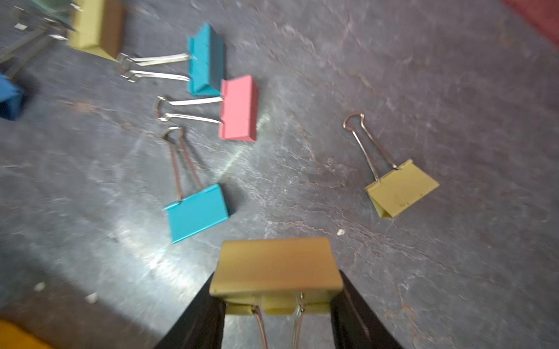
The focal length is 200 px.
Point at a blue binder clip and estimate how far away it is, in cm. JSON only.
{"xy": [204, 55], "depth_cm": 17.6}
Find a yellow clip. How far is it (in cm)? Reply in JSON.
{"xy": [394, 190], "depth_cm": 17.9}
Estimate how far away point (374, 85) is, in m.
0.198
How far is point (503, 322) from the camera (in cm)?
19.2
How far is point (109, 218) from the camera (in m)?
0.193
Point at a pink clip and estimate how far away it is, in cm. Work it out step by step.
Location: (239, 90)
Edges: (237, 139), (240, 77)
Size in the image = sqrt((240 - 237)**2 + (139 - 77)**2) = 62 px
True size ~ 5.3 cm
Distance from the camera = focal length * true size / size in the image = 200 * 5.3 / 62 = 17.1 cm
